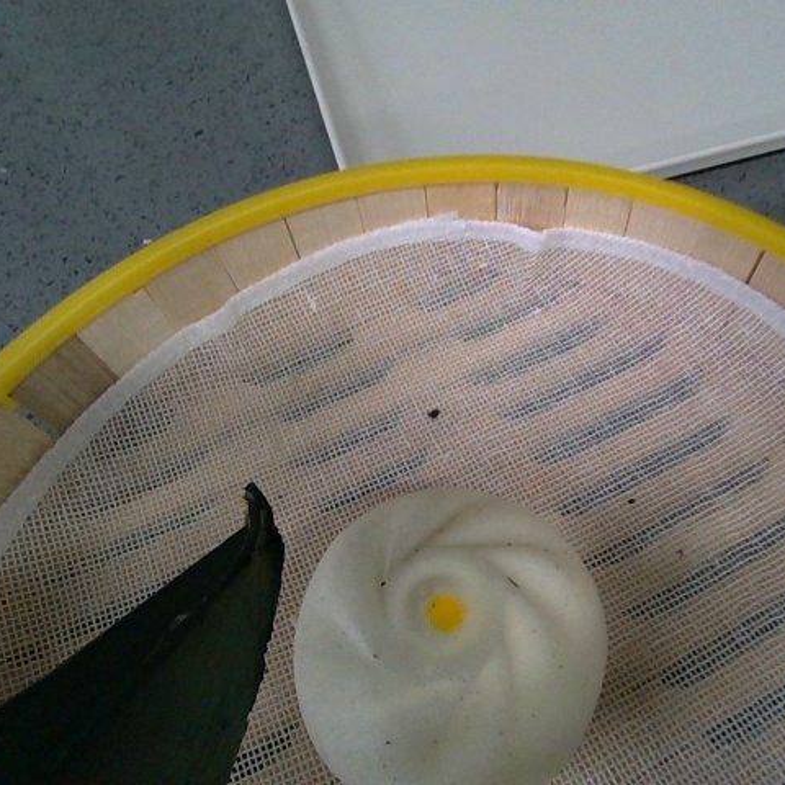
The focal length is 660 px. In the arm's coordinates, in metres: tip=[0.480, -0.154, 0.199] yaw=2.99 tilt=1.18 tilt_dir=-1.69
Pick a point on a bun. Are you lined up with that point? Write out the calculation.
Bun: pixel (448, 646)
Where the gripper would land, going straight down: (543, 576)
Gap right in the image ≈ -0.016 m
Gap up in the image ≈ -0.013 m
Image right, in the arm's axes = (cos(yaw), sin(yaw)) = (cos(2.99), sin(2.99)) = (-0.989, 0.151)
Image up, in the arm's axes = (-sin(yaw), cos(yaw)) = (-0.151, -0.989)
Move = gap right × image right + gap up × image up = -0.016 × (-0.989, 0.151) + (-0.013) × (-0.151, -0.989) = (0.018, 0.010) m
Goal = tip + move = (0.480, -0.154) + (0.018, 0.010) = (0.498, -0.144) m
Length of the move = √(0.018² + 0.010²) = 0.021 m
Lined up (within 0.02 m)? 0.021 ≥ 0.02, so no
